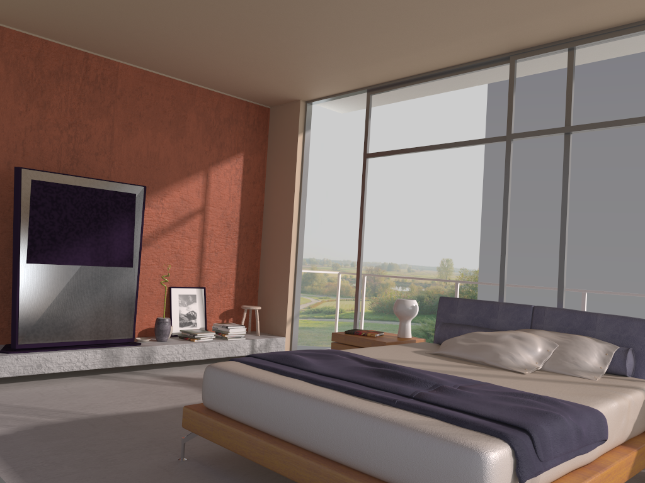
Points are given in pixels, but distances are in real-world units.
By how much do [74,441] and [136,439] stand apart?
1.19 ft

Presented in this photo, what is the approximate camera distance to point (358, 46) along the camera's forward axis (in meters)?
5.05

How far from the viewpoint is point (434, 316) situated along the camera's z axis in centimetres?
2412

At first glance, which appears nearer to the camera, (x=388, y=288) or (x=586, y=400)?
(x=586, y=400)

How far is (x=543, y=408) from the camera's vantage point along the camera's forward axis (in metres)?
2.46

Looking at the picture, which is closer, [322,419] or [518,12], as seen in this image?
[322,419]

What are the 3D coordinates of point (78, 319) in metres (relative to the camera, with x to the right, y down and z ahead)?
(-2.22, 0.71, 5.07)

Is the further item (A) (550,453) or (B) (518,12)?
(B) (518,12)

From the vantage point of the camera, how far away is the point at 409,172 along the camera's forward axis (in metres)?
24.2

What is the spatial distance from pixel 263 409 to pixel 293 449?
0.27 m

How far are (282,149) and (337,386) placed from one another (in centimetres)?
468

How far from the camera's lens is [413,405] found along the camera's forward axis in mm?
2413

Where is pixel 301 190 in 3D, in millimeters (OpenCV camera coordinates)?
(-257, -618, 6807)

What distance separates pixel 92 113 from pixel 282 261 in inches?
105

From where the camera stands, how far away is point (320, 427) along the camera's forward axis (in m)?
2.49

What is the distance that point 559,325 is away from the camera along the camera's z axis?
4075 mm

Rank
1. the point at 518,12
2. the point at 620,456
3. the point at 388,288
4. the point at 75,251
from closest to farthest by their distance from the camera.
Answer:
1. the point at 620,456
2. the point at 518,12
3. the point at 75,251
4. the point at 388,288

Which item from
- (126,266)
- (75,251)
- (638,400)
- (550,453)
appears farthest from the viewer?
(126,266)

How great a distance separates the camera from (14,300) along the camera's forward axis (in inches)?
186

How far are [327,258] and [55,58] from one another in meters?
18.8

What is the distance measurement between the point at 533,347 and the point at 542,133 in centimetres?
197

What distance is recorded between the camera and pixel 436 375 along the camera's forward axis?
3.11 meters

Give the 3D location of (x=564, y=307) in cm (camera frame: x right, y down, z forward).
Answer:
(197, 54, 455)
